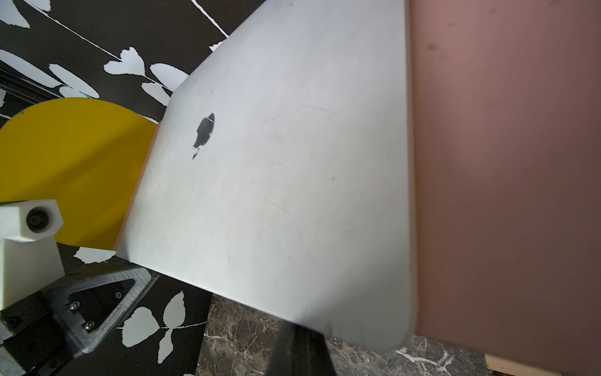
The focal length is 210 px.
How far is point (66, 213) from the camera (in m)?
0.272
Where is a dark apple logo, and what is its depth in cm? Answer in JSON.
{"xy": [205, 128], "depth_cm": 19.0}
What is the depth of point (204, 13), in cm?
28.8
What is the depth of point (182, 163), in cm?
20.3
